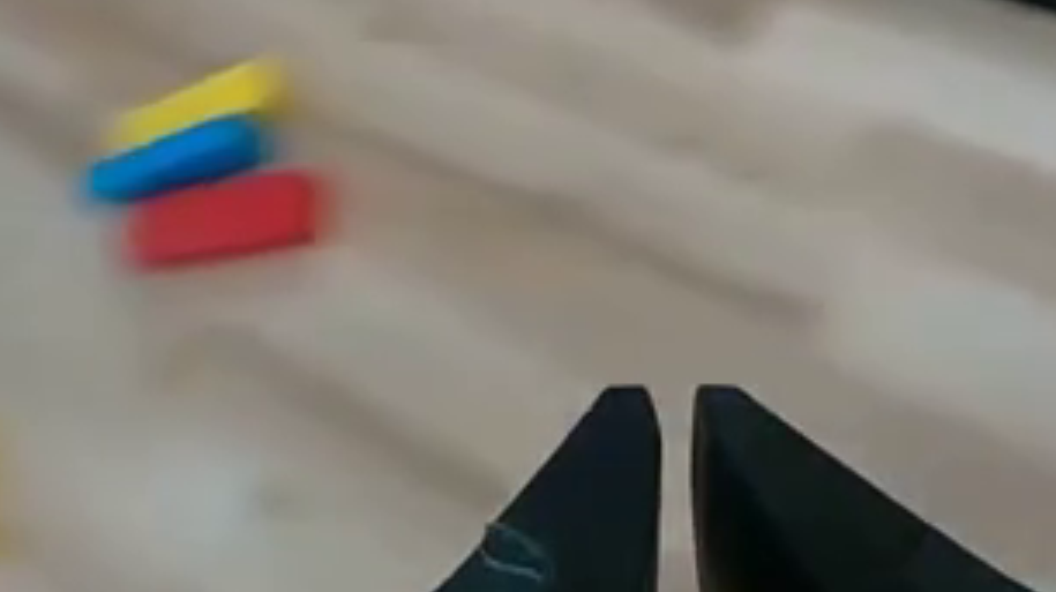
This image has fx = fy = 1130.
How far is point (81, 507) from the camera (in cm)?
45.4
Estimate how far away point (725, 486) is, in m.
0.09
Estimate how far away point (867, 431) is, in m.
0.36
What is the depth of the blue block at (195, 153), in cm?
49.7
